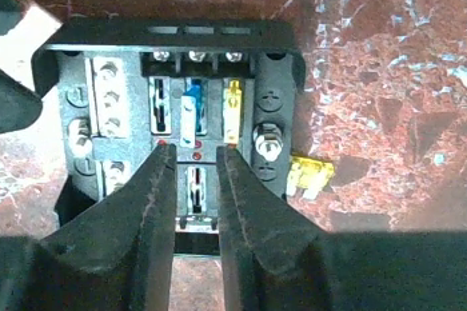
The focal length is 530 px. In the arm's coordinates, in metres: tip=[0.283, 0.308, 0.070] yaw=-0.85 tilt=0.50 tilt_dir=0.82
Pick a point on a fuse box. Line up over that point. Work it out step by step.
Fuse box: pixel (203, 86)
Where the gripper would land: (188, 110)
Offset right in the picture ≈ 0.005 m
Offset up in the picture ≈ 0.007 m
Picture right, in the arm's axes = (cos(yaw), sin(yaw)) = (cos(-0.85), sin(-0.85)) = (0.660, -0.751)
Picture up, in the arm's axes = (-sin(yaw), cos(yaw)) = (0.751, 0.660)
Move = offset right × picture right + offset up × picture up = 0.005 × (0.660, -0.751) + 0.007 × (0.751, 0.660) = (0.009, 0.001) m
Target = tip + move = (0.283, 0.308) + (0.009, 0.001) = (0.292, 0.309) m
Length of the move = √(0.009² + 0.001²) = 0.009 m
Lined up before the move (within 0.02 m)? 0.009 < 0.02, so yes
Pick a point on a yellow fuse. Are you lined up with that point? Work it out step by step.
Yellow fuse: pixel (310, 174)
Where the gripper would land: (188, 110)
Offset right in the picture ≈ 0.047 m
Offset up in the picture ≈ -0.040 m
Picture right, in the arm's axes = (cos(yaw), sin(yaw)) = (cos(-0.85), sin(-0.85)) = (0.660, -0.751)
Picture up, in the arm's axes = (-sin(yaw), cos(yaw)) = (0.751, 0.660)
Move = offset right × picture right + offset up × picture up = 0.047 × (0.660, -0.751) + (-0.040) × (0.751, 0.660) = (0.001, -0.062) m
Target = tip + move = (0.283, 0.308) + (0.001, -0.062) = (0.284, 0.246) m
Length of the move = √(0.001² + (-0.062)²) = 0.062 m
Lined up (within 0.02 m)? 0.062 ≥ 0.02, so no
